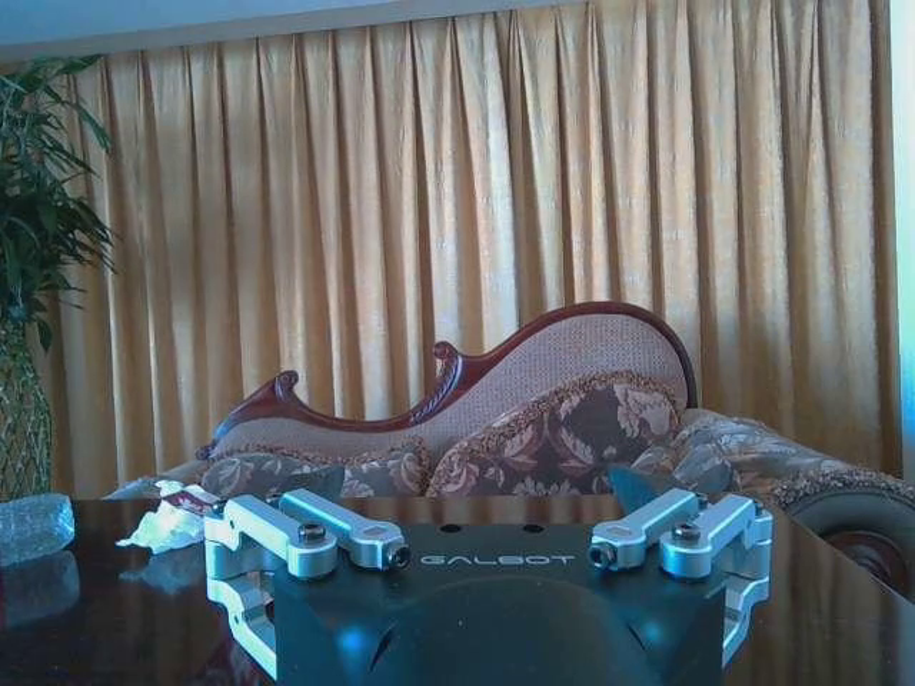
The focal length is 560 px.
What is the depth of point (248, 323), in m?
2.54
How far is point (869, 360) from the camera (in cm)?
223.3
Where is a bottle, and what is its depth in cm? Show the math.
Pixel: (30, 525)
Opposite edges: (27, 498), (41, 556)
Apparent size = sqrt((41 - 27)^2 + (556 - 498)^2) = 60 px
Real size: about 6.1 cm
Distance = focal length * real size / apparent size = 560 * 6.1 / 60 = 56.9 cm
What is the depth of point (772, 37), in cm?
226.7
